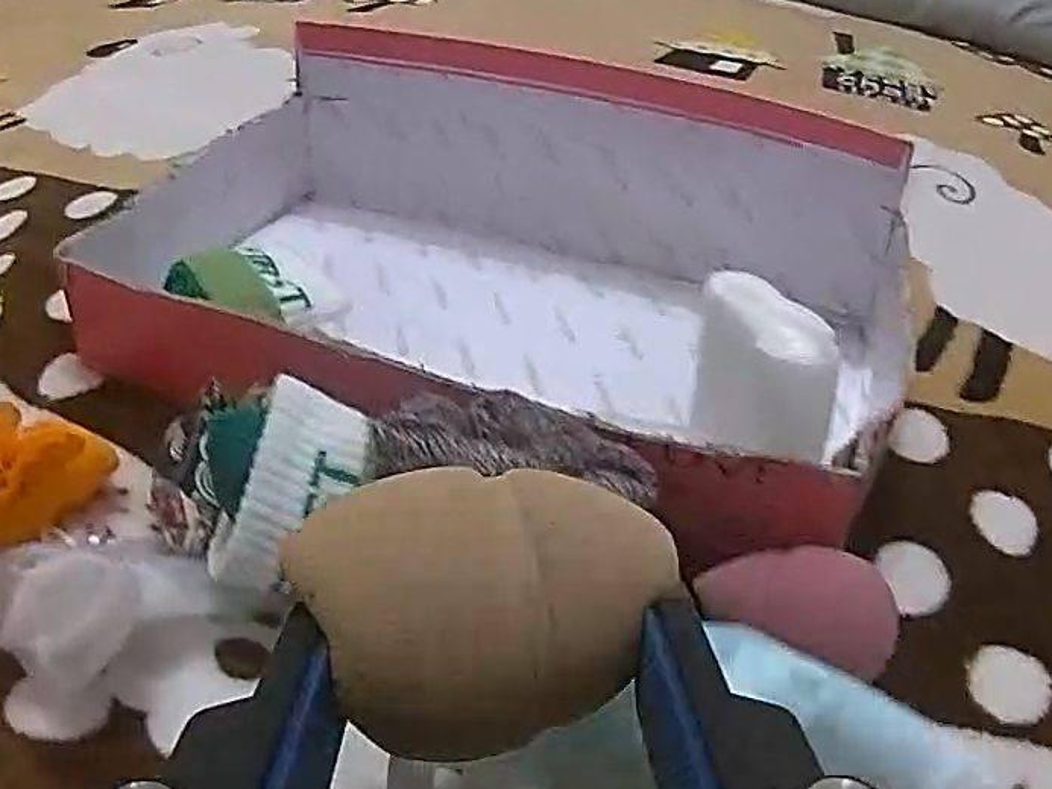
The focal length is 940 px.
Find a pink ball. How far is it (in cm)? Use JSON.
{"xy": [802, 613], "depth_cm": 21.8}
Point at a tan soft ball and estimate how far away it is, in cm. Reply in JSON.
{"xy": [483, 613], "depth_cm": 11.0}
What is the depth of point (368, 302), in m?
0.37
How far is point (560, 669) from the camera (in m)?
0.11
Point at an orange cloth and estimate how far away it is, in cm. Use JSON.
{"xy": [28, 477], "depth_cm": 24.7}
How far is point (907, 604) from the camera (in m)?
0.25
